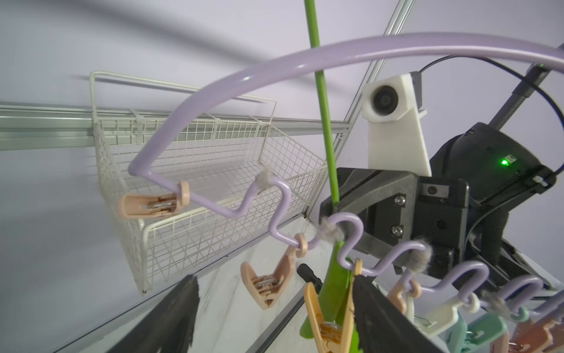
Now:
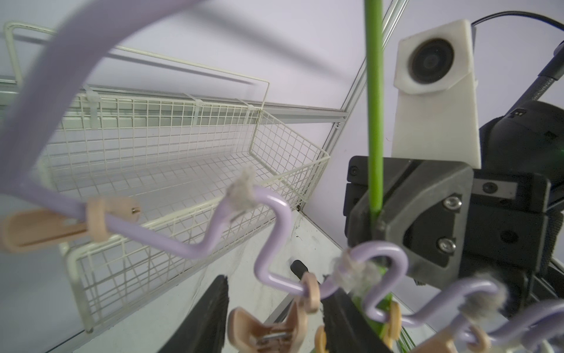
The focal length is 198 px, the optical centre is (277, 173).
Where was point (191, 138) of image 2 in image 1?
[209, 149]
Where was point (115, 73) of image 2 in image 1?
[154, 100]
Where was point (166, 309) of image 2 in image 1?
hidden
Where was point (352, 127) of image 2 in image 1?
[354, 137]
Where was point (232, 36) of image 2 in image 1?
[245, 65]
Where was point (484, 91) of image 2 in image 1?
[478, 103]
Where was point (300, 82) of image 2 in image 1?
[304, 98]
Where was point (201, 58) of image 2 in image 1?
hidden
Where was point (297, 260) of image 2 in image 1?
[303, 264]
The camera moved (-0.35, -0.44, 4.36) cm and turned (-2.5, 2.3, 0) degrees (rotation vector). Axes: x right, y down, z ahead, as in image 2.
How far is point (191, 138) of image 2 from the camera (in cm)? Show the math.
In image 1: (209, 149)
Lens distortion: small
Without the rotation = (209, 149) rotated by (2.5, -2.3, 0) degrees = (200, 140)
Shift in x = 200 - 191 = 9 px, too small to triangulate
Depth ≈ 29.6 cm
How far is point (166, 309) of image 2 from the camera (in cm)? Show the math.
In image 1: hidden, so can't triangulate
Depth ≈ 40.6 cm
